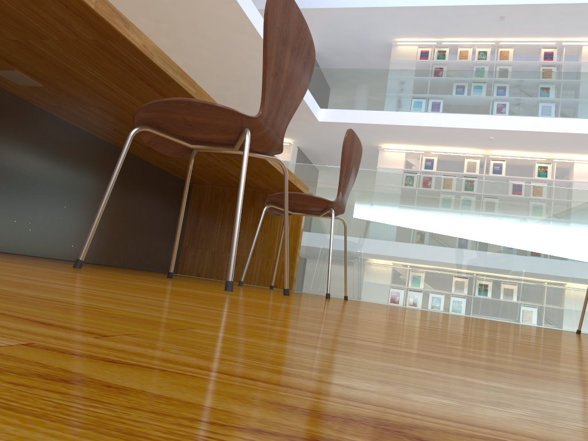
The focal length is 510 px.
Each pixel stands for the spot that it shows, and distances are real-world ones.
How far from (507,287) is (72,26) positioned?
244cm

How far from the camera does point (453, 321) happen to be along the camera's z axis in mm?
1194

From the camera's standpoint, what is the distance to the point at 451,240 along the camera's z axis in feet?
9.37

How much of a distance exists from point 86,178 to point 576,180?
8217 millimetres

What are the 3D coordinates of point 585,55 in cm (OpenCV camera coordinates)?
(491, -277, 857)

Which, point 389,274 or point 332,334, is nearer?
point 332,334

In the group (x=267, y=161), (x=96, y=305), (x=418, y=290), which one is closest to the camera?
(x=96, y=305)

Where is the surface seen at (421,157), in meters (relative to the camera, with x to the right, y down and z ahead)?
(2.31, -1.15, 9.20)

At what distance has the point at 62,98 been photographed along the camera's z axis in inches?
70.0

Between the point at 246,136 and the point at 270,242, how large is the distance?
1.86 metres

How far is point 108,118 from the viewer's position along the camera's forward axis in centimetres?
195

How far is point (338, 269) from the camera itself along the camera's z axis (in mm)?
2948

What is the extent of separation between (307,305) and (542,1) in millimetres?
8575

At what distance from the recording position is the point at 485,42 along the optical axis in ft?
29.3

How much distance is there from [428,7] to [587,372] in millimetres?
8885

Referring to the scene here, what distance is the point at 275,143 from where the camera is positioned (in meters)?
1.31

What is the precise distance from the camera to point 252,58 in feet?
22.0

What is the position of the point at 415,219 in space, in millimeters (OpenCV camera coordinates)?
(694, -5, 2910)

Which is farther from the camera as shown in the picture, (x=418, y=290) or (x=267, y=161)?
(x=418, y=290)

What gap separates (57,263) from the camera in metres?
1.35

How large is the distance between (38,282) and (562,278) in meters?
2.83

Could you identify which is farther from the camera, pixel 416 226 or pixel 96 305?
pixel 416 226

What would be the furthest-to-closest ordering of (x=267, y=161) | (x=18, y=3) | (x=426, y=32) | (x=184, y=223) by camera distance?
1. (x=426, y=32)
2. (x=184, y=223)
3. (x=267, y=161)
4. (x=18, y=3)
